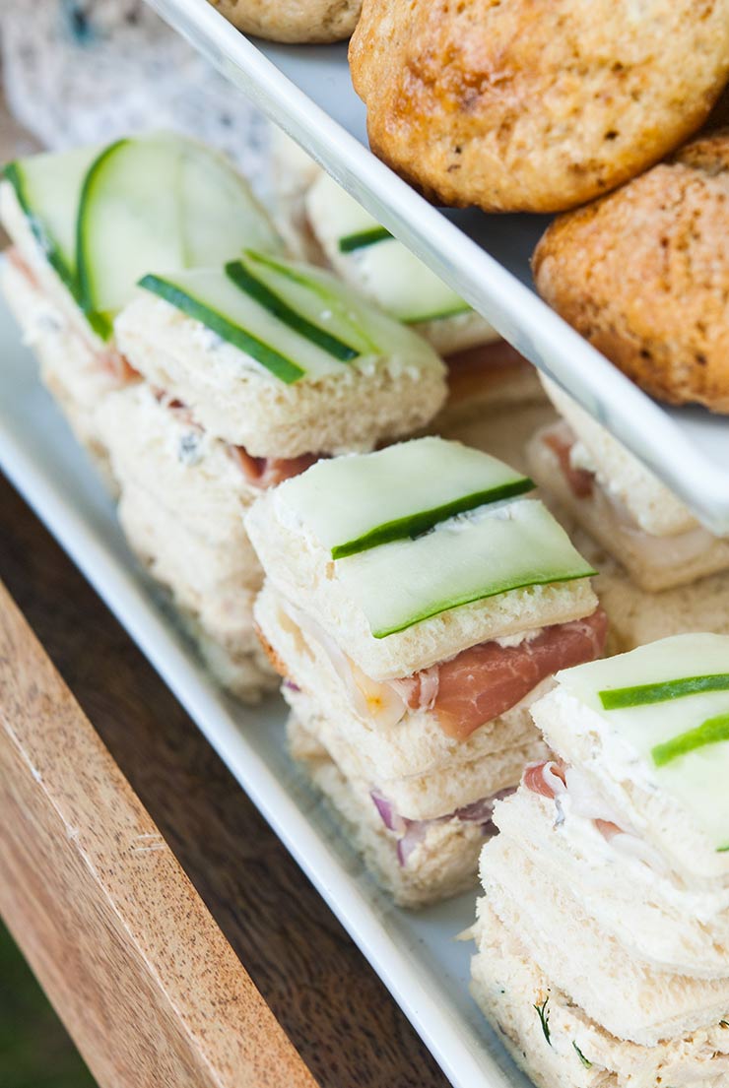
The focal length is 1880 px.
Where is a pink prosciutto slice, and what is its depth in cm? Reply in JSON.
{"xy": [499, 673], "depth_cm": 31.5}
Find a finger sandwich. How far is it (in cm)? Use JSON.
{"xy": [416, 643], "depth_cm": 30.4}
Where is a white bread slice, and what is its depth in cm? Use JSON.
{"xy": [413, 643], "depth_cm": 30.4}
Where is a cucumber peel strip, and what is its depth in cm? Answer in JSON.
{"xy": [479, 597], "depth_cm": 30.3}
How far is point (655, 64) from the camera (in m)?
0.25
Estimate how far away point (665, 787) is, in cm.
26.5
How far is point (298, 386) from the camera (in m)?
0.35
